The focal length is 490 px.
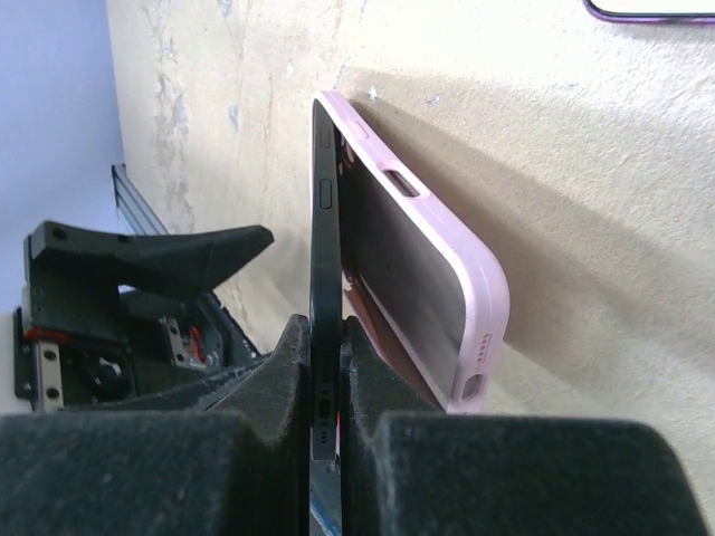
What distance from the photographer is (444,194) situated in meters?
0.195

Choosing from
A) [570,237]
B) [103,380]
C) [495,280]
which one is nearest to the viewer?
[495,280]

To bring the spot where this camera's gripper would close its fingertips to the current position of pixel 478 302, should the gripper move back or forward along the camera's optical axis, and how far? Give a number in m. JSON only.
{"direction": "back", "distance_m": 0.031}

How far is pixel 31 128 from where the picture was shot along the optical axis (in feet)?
1.921

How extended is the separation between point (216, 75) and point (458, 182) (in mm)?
230

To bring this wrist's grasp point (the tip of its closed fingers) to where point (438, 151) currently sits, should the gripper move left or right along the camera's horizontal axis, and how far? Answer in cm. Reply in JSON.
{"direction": "right", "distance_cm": 4.1}

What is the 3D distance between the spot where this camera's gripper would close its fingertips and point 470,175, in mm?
81

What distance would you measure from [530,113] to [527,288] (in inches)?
2.33

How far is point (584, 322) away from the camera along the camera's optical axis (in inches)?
6.28

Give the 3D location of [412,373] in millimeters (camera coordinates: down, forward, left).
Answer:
(34, 158, -18)

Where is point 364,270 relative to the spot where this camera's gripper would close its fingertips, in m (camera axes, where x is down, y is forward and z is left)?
(-0.017, 0.045, -0.012)

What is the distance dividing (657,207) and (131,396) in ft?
0.749

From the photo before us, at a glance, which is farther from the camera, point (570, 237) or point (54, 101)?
point (54, 101)

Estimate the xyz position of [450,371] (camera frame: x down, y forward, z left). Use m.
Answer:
(0.029, 0.136, -0.026)

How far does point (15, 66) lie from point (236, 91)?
406 millimetres

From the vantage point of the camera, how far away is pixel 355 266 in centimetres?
20.3

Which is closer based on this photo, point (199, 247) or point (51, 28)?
point (199, 247)

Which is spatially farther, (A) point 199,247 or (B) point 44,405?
(A) point 199,247

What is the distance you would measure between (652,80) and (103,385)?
24.8 cm

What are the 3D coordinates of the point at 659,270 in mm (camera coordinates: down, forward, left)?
(1, 138, -84)

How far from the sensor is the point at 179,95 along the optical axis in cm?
41.0

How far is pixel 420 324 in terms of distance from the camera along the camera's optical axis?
0.503ft

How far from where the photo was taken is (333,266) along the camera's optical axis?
0.122 meters

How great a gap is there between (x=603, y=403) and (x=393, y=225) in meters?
0.090

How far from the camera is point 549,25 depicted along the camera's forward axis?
14.7 centimetres

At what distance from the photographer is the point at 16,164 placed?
0.597 meters

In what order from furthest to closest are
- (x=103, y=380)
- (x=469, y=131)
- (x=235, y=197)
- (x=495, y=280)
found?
(x=235, y=197)
(x=103, y=380)
(x=469, y=131)
(x=495, y=280)
